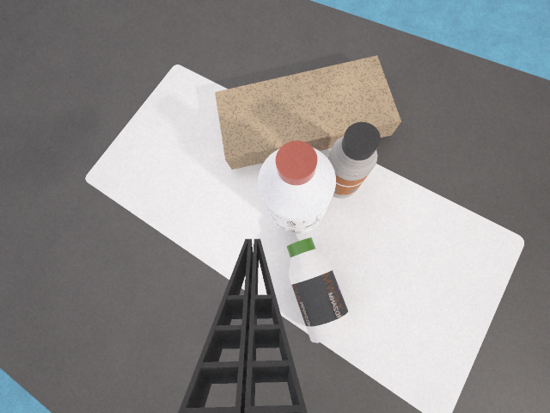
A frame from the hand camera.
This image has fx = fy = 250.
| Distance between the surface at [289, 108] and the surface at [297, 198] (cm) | 16.0 |
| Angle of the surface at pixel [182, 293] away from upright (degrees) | 90 |
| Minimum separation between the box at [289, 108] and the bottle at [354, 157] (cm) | 2.4 |
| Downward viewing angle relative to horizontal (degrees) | 75 |
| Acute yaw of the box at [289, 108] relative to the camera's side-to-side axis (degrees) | 11 |
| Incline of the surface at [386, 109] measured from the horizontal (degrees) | 0 |
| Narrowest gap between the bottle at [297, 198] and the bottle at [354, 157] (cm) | 0.8 |
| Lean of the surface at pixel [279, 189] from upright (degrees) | 37 |
